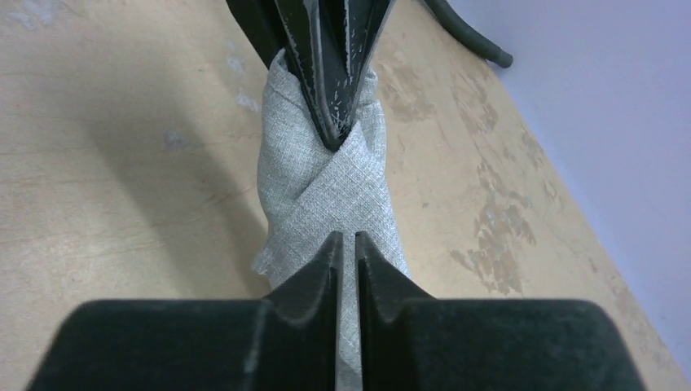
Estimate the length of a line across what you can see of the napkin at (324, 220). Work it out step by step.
Physical span ≈ 6.5 cm
Edge pixels: (266, 217), (396, 224)
Span in pixels = √((396 - 266)² + (224 - 217)²) = 130 px
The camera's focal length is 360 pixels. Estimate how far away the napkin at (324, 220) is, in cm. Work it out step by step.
Depth = focal length · physical span / span in pixels = 360 · 6.5 / 130 = 18.0 cm
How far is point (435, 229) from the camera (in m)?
0.35
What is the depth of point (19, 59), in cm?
20.3
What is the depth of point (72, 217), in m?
0.19
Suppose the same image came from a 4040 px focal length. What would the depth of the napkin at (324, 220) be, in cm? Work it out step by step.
Depth = focal length · physical span / span in pixels = 4040 · 6.5 / 130 = 202.0 cm
